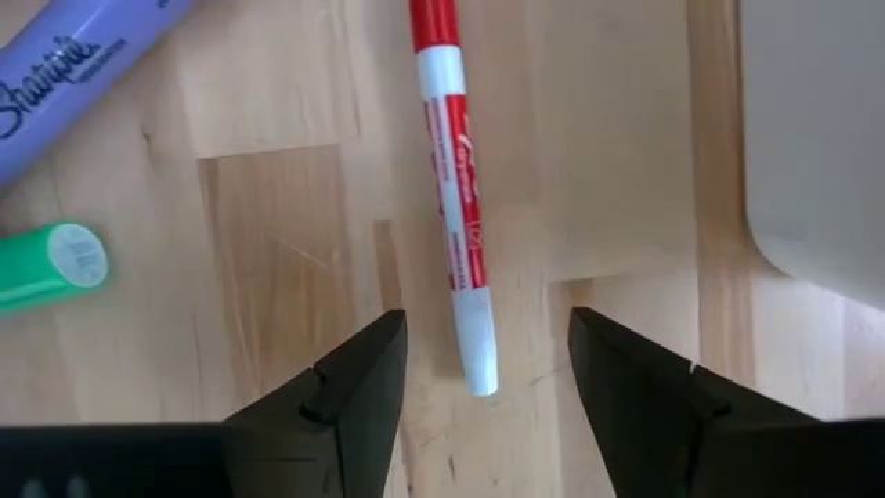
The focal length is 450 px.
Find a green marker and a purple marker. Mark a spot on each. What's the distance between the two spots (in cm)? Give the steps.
Green marker: at (50, 266), depth ≈ 10.5 cm
Purple marker: at (76, 62), depth ≈ 10.0 cm
Difference in the image plane ≈ 4.7 cm
Depth difference = 10.5 - 10.0 = 0.5 cm
Straight-line distance = √(difference in the image plane² + depth difference²) = √(4.7² + 0.5²) = 4.7 cm
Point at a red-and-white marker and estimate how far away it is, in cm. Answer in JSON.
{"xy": [452, 180], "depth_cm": 11.3}
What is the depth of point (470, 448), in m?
0.132
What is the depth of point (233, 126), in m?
0.117
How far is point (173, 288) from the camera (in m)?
0.121
